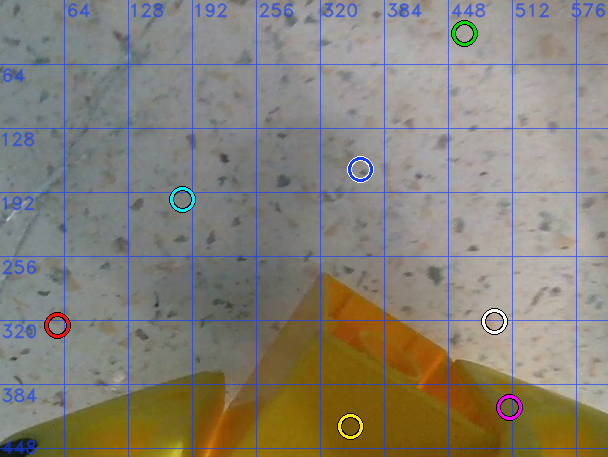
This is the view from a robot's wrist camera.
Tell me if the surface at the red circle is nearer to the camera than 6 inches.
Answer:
yep
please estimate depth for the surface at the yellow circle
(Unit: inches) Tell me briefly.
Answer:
That's 2.7 inches.
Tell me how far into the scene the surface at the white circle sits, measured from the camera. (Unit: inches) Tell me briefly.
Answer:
3.9 inches from the camera.
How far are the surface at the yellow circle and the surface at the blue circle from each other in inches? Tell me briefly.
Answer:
Straight line: 2.0 inches.
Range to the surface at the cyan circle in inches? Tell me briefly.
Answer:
Depth: 3.7 inches.
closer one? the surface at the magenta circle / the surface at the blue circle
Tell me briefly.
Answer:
Pretty sure it's the surface at the magenta circle.
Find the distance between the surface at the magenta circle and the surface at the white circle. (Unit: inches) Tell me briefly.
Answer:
They're about 1.3 inches apart.
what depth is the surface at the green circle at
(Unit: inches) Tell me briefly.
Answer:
Depth: 3.6 inches.
